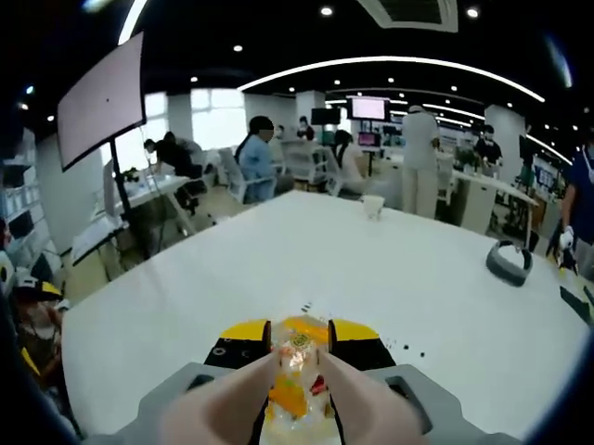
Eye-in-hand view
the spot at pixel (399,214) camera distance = 0.703 m.
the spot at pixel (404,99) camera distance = 4.241 m.
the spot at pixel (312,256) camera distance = 0.495 m.
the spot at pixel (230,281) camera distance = 0.417 m.
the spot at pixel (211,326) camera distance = 0.302 m.
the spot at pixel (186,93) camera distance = 3.235 m.
